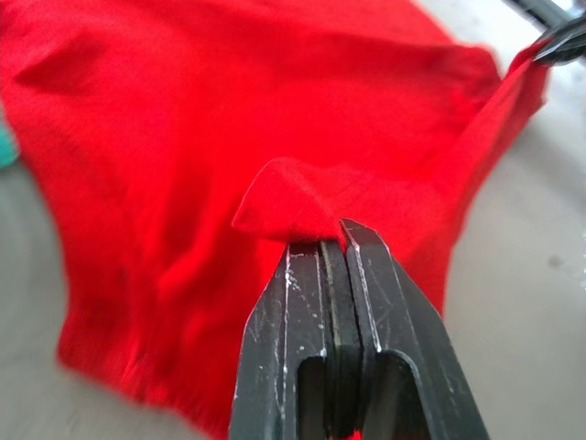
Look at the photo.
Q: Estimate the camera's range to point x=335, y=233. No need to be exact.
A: About 0.08 m.
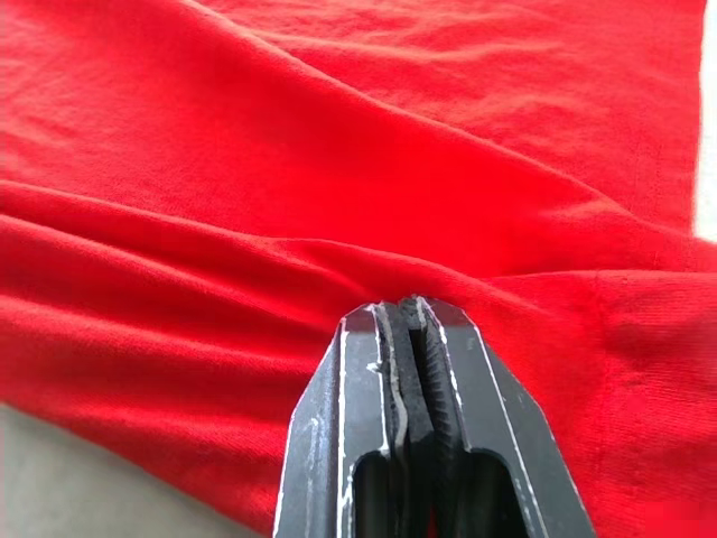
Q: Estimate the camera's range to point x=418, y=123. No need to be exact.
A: About 0.12 m.
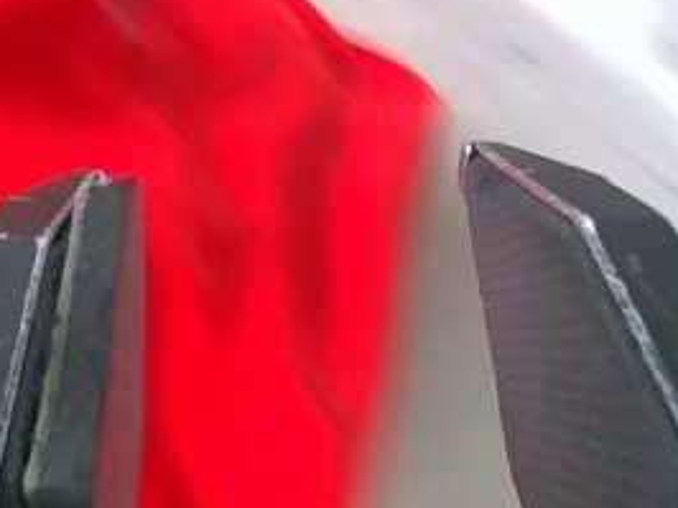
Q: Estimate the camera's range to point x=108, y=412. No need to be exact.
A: About 0.06 m.
